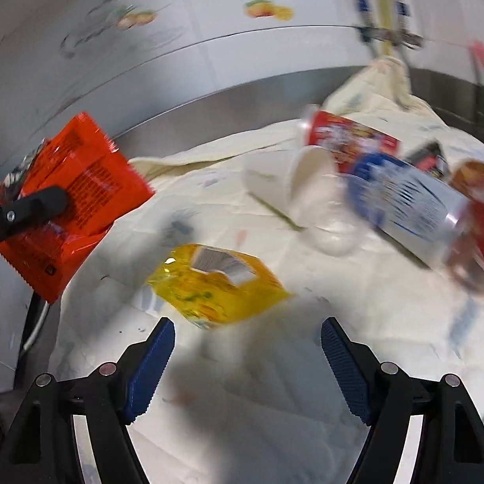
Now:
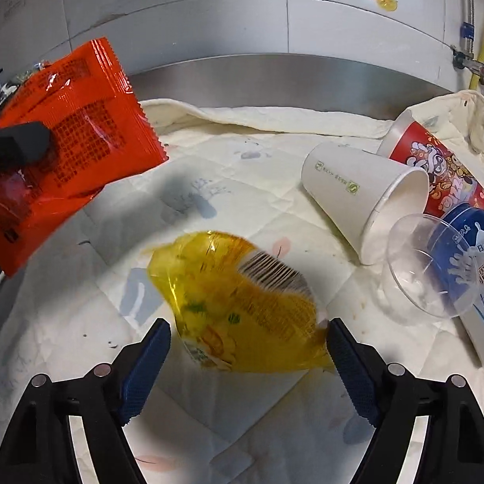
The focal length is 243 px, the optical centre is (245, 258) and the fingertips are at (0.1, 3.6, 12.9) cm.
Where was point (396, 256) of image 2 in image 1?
[329, 214]
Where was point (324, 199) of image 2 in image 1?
[264, 195]
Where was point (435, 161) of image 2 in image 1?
[341, 134]
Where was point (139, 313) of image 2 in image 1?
[156, 306]
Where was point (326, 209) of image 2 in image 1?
[268, 202]
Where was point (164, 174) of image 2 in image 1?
[151, 215]
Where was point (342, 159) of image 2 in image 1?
[263, 161]
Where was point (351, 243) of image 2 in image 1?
[289, 217]
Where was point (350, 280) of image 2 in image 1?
[293, 241]
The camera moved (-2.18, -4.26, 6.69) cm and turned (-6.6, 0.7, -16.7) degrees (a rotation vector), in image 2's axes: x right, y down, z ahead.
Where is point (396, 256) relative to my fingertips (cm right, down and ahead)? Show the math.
Match in image 1: (329, 214)
Lens distortion: too large to triangulate
Depth ≈ 16.3 cm
Right of the camera ≈ 11.7 cm
Down from the camera ≈ -0.1 cm
Offset = (right, down, depth) − fingertips = (11.7, -0.1, 16.3) − (0.1, 3.6, 12.9) = (11.6, -3.7, 3.4) cm
Between the fingers? no
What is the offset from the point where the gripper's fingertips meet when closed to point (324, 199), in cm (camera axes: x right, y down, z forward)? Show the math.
Match in image 1: (264, 195)
Lens distortion: too large to triangulate
Depth ≈ 16.5 cm
Right of the camera ≈ 5.7 cm
Down from the camera ≈ -4.2 cm
Offset = (right, down, depth) − fingertips = (5.7, -4.2, 16.5) − (0.1, 3.6, 12.9) = (5.6, -7.8, 3.6) cm
Between the fingers? no
